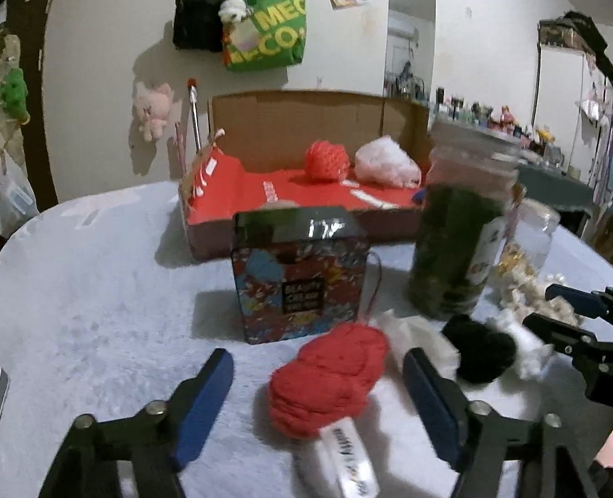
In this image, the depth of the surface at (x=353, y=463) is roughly 3.0 in.
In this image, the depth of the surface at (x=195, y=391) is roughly 3.0 in.
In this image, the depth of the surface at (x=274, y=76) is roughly 42.8 in.
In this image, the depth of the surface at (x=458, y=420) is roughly 2.3 in.
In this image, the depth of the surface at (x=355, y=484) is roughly 2.7 in.
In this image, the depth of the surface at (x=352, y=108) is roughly 16.6 in.
